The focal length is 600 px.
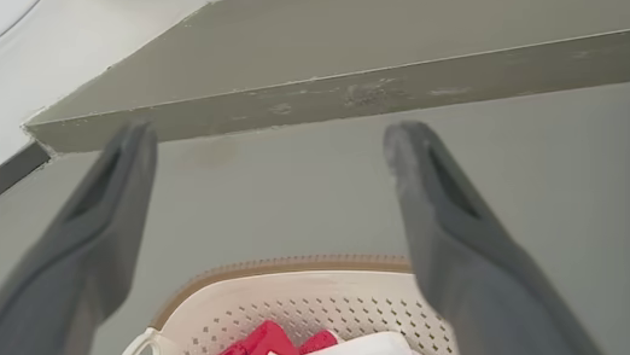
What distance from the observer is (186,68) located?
86.2 cm

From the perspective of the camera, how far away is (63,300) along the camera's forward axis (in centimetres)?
7.3

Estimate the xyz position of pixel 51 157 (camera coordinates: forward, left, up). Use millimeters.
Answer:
(969, 444, 31)

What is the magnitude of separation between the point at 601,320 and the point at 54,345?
530 millimetres

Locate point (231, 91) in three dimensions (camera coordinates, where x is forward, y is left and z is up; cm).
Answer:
(78.3, 11.1, 11.5)

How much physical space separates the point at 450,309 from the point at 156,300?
2.156ft

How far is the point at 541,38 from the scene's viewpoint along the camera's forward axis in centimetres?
64.5

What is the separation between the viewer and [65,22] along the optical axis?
2.833ft

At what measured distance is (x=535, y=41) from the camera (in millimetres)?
644

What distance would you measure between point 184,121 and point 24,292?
0.79 metres

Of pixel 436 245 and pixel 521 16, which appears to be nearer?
pixel 436 245

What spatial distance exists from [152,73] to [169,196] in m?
0.21

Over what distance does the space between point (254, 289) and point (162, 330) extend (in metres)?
0.08

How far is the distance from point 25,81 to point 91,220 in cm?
91.6

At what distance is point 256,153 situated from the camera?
793mm

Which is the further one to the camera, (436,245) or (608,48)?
(608,48)

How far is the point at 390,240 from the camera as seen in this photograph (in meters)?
0.63

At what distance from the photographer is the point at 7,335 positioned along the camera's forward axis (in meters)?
0.07

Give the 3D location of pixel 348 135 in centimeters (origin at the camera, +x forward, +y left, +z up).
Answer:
(75.6, -4.2, 5.3)

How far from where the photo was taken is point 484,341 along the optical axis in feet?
0.25
